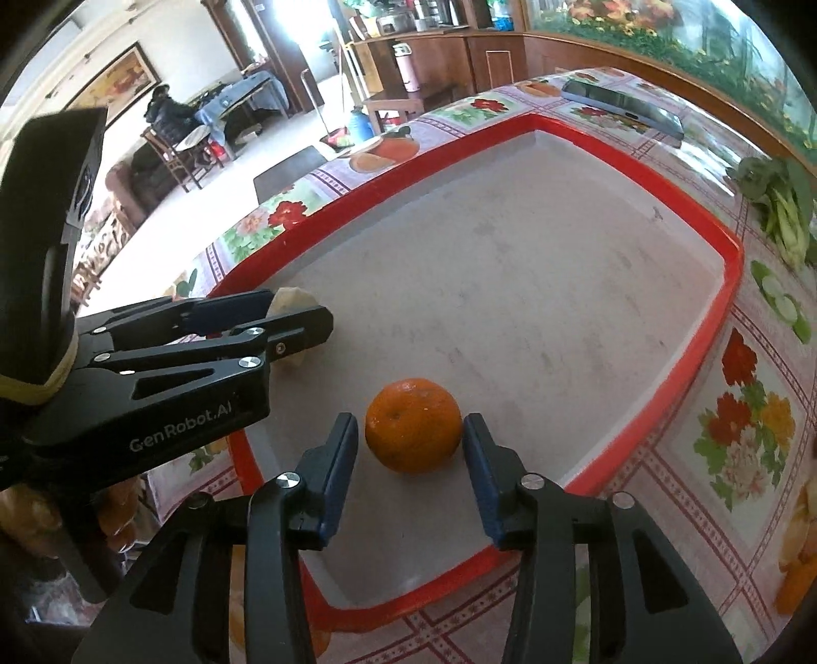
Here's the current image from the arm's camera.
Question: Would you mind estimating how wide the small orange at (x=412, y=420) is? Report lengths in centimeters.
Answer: 3.4 centimetres

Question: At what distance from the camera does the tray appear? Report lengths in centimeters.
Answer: 16.1 centimetres

